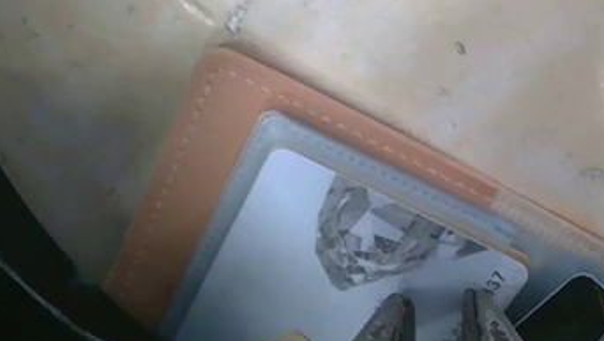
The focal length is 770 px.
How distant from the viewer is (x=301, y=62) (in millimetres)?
142

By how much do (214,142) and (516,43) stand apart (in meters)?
0.059

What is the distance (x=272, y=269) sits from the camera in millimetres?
150

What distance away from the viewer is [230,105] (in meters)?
0.146

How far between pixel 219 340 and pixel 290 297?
0.019 meters

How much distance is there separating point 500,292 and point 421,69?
4.4 cm

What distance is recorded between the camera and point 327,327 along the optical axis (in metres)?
0.151

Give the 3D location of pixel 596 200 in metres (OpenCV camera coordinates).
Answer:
(0.055, 0.006, 0.137)

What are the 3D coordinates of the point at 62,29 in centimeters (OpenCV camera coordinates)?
(-4.2, -2.5, 15.1)

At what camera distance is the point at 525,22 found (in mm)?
128

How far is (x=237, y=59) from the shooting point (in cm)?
14.4

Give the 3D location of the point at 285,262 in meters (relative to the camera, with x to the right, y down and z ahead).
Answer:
(-0.003, 0.018, 0.149)

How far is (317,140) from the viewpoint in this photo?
0.142 metres

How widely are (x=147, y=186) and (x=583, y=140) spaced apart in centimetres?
8.5

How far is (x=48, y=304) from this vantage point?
143mm

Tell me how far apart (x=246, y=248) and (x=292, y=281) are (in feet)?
0.035

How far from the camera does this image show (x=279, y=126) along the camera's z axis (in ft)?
0.468
